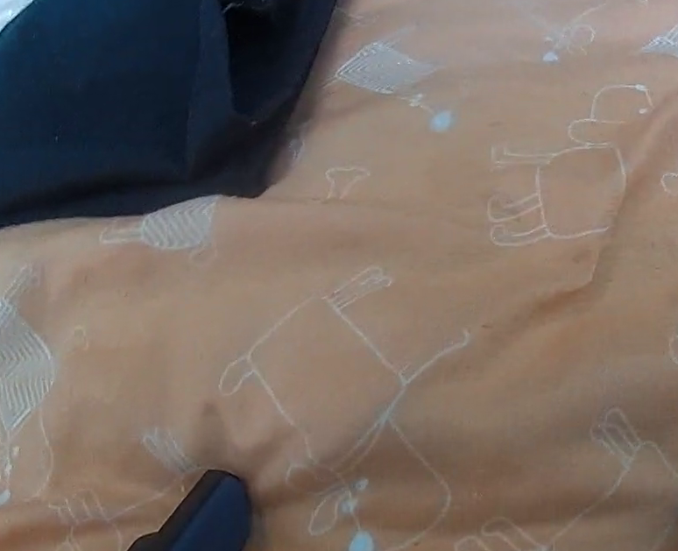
Under 21cm from the camera, the orange bedspread at (656, 177)? yes
please estimate depth for the spot at pixel (24, 300)
Measure in centimetres. 14.4
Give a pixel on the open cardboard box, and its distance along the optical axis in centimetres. open cardboard box not found
